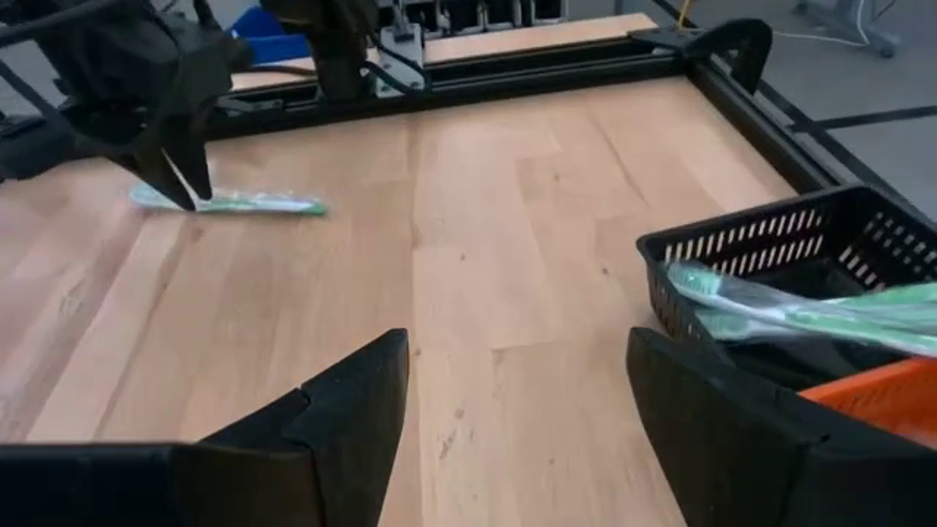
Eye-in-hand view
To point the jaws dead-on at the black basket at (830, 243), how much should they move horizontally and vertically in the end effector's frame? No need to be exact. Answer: right 221 millimeters / down 37 millimeters
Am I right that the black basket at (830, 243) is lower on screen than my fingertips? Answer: no
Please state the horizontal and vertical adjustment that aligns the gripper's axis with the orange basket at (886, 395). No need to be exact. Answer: right 173 millimeters / down 70 millimeters
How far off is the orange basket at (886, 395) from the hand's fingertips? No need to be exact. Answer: 202 millimeters
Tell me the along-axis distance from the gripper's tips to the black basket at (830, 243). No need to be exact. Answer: 192 millimeters
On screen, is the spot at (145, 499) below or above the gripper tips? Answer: below
